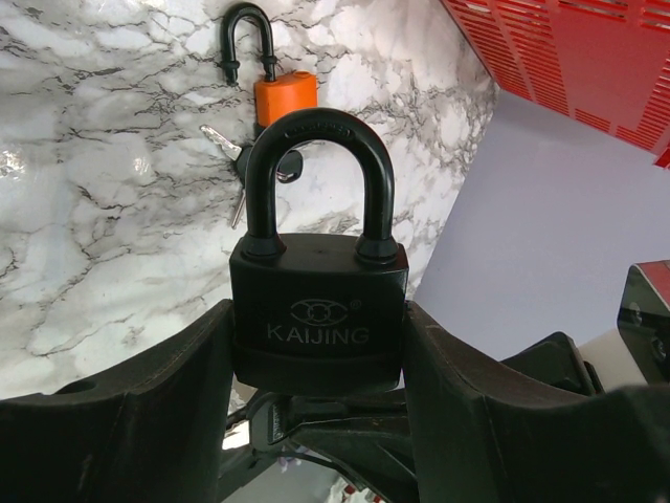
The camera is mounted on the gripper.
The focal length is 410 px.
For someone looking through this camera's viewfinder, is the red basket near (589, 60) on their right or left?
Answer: Right.
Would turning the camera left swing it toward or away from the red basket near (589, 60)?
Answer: Away from.
